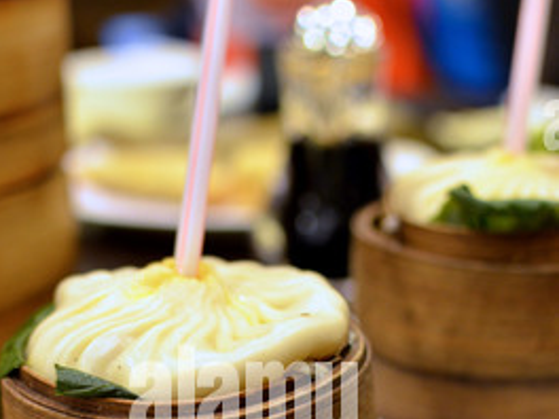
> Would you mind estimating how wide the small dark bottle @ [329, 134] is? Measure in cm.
4.8 cm
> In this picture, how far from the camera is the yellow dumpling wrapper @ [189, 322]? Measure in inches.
Roughly 22.6 in from the viewpoint.
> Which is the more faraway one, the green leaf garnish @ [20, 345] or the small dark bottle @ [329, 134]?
The farther one is the small dark bottle.
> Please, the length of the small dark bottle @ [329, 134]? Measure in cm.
13.5 cm end to end.
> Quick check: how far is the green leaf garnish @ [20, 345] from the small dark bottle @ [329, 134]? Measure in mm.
Around 344 mm.
